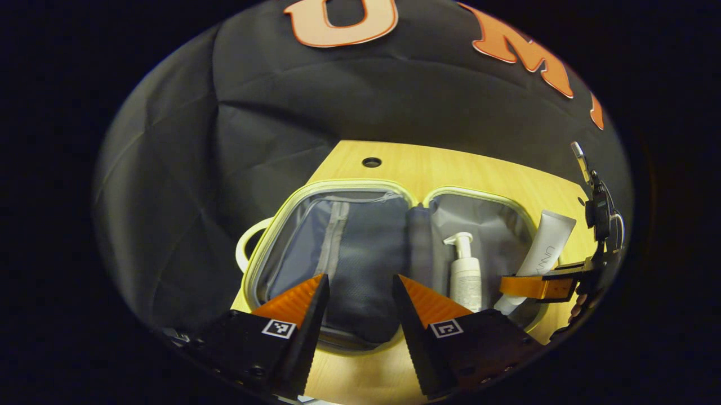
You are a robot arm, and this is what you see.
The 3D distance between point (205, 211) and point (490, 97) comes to 102 cm.
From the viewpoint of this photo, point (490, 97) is 31 cm away.
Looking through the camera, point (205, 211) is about 49 cm away.
